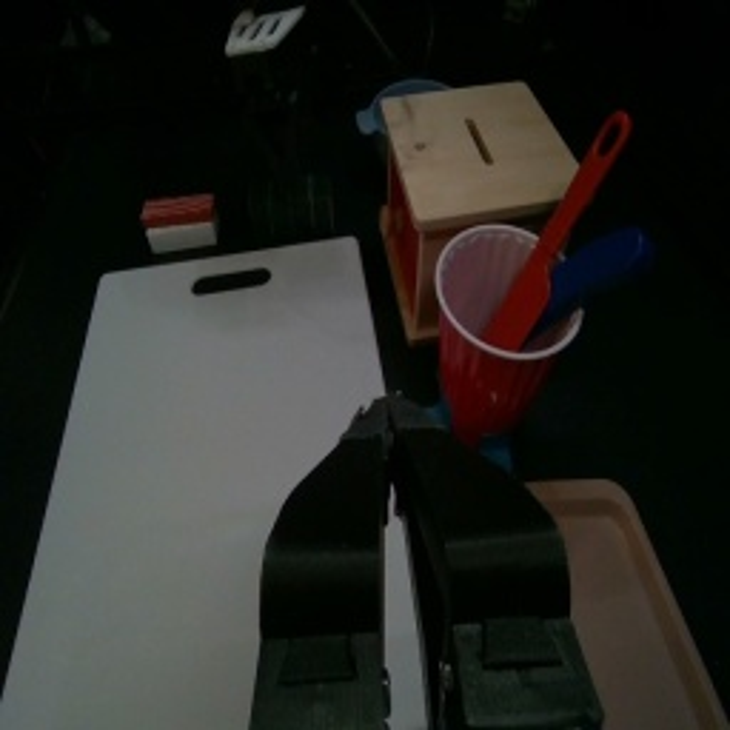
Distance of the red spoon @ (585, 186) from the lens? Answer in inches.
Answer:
11.7
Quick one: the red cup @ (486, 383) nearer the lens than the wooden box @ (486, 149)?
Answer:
yes
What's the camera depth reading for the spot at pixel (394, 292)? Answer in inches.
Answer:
18.5
